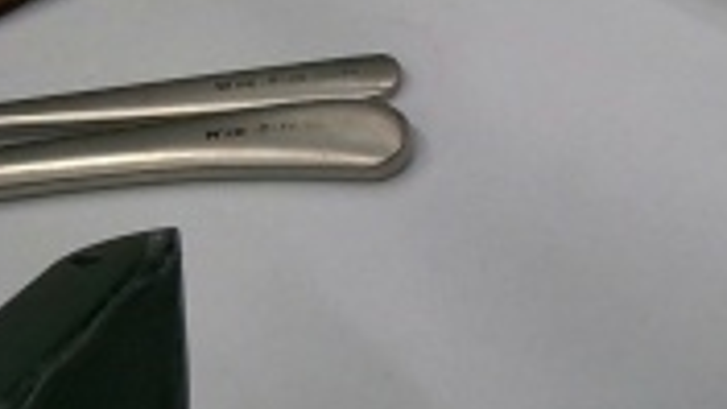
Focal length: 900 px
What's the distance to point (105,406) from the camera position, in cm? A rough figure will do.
I'd estimate 8 cm.
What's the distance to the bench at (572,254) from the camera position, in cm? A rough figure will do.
I'd estimate 15 cm.
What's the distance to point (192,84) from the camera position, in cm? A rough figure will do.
I'd estimate 19 cm.
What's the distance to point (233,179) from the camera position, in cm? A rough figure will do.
I'd estimate 18 cm.
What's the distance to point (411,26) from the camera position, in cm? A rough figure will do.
I'd estimate 20 cm.
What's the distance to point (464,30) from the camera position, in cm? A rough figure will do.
I'd estimate 20 cm.
